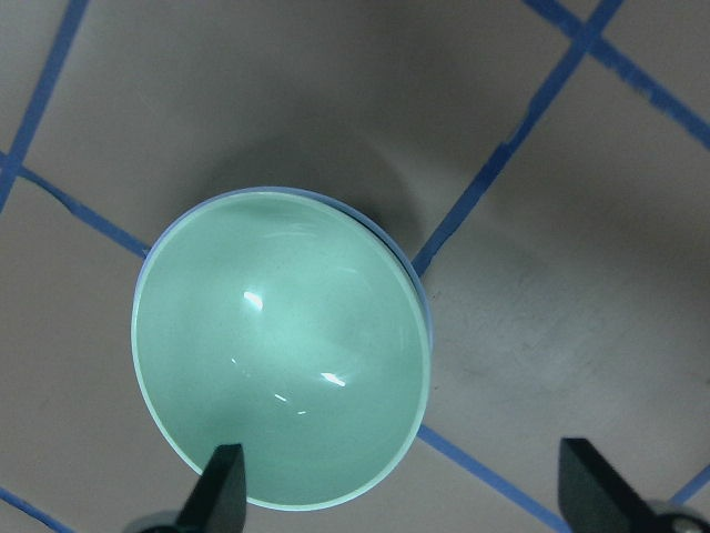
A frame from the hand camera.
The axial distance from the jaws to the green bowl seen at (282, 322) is 15.7 cm.
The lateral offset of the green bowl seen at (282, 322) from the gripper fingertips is 6.0 cm left.
